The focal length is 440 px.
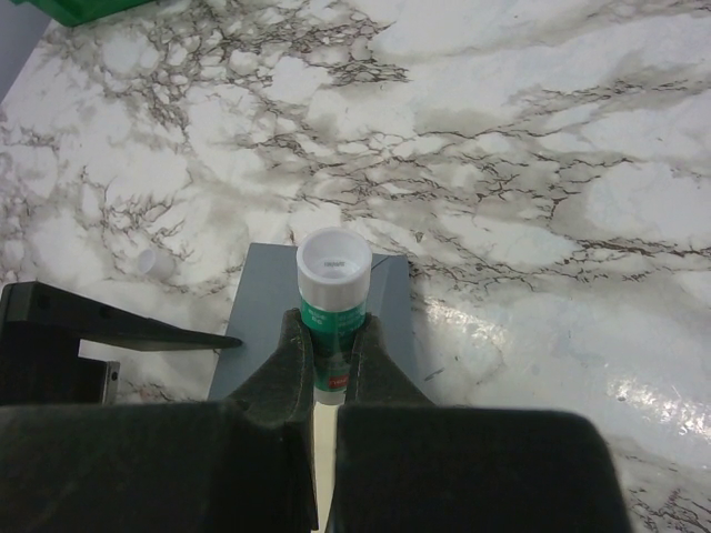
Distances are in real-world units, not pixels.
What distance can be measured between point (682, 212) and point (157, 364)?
1.121ft

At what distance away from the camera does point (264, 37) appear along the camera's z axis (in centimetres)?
38.1

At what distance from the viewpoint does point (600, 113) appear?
243 millimetres

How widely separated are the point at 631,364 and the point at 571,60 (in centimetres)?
17.9

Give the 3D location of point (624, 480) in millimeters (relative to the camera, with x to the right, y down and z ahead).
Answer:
(118, 93, 191)

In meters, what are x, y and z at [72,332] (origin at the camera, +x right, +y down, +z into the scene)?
(-0.156, 0.035, 0.235)

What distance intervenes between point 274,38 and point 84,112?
0.244 meters

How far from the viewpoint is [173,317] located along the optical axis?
0.328 meters

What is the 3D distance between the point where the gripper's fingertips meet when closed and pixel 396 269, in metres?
0.114

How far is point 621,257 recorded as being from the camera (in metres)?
0.217

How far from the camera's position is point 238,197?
33.6 cm

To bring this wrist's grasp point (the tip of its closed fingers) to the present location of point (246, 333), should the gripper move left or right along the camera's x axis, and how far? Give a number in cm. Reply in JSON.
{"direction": "left", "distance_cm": 7.0}

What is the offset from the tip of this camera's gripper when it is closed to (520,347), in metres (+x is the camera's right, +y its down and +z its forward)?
(0.090, 0.021, 0.075)

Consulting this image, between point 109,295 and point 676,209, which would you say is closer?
point 676,209

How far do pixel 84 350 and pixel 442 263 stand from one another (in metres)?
0.303

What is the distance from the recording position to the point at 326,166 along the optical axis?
0.311 meters

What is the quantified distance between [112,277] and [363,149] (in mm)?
242

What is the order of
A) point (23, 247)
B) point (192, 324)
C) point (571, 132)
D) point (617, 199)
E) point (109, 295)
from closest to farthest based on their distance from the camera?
point (617, 199) → point (571, 132) → point (192, 324) → point (109, 295) → point (23, 247)

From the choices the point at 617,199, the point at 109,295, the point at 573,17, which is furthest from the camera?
the point at 109,295

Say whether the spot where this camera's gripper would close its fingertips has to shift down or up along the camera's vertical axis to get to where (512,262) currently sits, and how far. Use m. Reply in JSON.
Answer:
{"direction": "up", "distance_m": 0.023}

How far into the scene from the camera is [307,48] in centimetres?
35.5

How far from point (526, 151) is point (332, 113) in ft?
0.470

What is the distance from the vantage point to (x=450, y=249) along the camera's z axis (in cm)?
25.5

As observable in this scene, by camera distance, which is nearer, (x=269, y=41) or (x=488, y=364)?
(x=488, y=364)

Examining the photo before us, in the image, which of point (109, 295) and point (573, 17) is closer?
point (573, 17)

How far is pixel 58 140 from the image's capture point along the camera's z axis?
47.3 cm

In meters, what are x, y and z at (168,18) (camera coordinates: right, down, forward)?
(-0.200, -0.264, 0.454)
